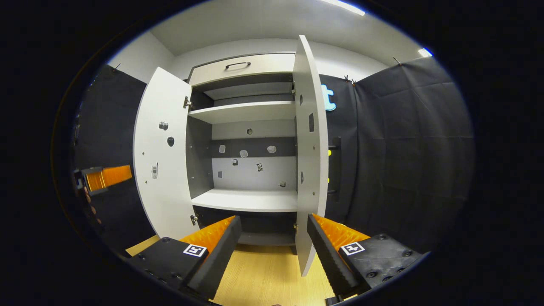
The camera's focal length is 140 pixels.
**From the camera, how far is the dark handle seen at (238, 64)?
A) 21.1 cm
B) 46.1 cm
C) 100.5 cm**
B) 46.1 cm

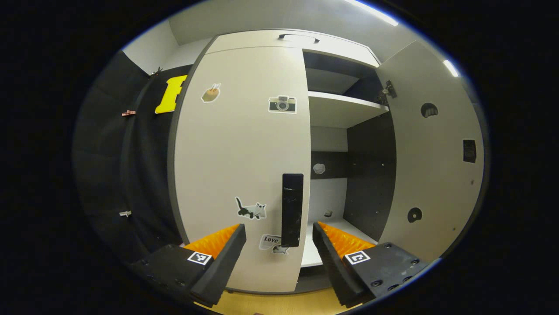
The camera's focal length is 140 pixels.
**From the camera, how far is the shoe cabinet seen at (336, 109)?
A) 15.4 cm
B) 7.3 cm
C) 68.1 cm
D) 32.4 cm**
D) 32.4 cm

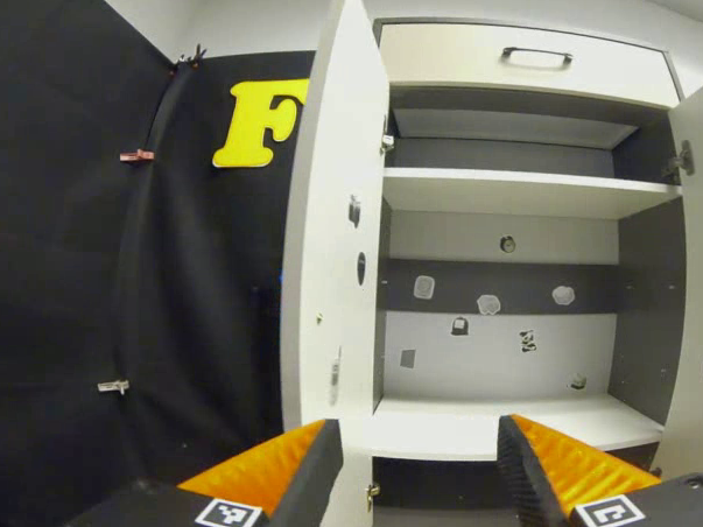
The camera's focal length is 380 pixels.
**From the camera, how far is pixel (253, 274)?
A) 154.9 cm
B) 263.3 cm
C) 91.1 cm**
C) 91.1 cm

